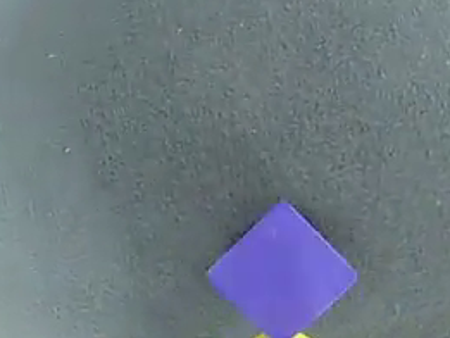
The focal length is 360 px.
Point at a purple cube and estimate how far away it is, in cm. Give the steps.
Location: (281, 273)
Endpoints: (242, 314), (323, 236)
Size in the image = √((323 - 242)² + (314 - 236)²) = 112 px
Real size ≈ 3.1 cm
Depth = focal length · real size / size in the image = 360 · 3.1 / 112 = 10.0 cm
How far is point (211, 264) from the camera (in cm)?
12.5
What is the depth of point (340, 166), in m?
0.123
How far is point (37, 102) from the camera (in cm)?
12.4
